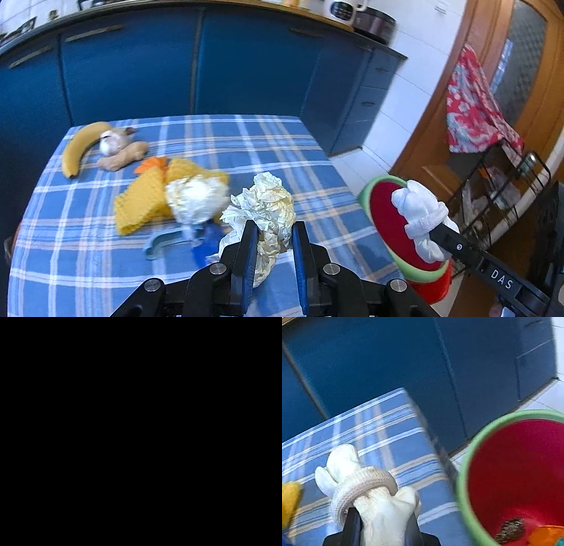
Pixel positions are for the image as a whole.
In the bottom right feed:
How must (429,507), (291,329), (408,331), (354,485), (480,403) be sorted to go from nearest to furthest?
(354,485), (429,507), (291,329), (408,331), (480,403)

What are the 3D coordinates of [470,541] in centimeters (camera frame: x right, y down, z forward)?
(4.8, 10.1, 20.5)

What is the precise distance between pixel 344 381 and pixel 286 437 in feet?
0.840

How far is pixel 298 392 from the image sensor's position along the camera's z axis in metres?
0.631

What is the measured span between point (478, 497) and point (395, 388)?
0.525m

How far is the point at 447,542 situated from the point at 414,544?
139 mm

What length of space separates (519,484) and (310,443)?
0.413 metres

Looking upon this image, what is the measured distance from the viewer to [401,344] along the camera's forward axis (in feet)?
2.434

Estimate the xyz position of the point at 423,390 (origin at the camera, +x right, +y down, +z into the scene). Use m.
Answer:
(0.004, -0.148, 0.855)

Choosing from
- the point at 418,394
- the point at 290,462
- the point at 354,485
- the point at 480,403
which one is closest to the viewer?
the point at 354,485

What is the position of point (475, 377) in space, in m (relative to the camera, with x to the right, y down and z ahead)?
(0.220, -0.223, 0.959)

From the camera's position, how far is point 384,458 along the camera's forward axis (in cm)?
33.4

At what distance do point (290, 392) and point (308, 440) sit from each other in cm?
25.9

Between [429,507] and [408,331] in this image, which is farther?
[408,331]

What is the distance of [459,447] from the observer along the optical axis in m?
1.074

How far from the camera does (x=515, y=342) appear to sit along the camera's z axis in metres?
1.005

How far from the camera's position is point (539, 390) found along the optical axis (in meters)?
1.253

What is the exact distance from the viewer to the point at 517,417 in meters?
0.343

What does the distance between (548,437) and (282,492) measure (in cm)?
42.2

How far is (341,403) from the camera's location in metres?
0.715

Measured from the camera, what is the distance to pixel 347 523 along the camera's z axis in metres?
0.095

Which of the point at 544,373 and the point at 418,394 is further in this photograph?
the point at 544,373

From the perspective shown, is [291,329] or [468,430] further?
[468,430]
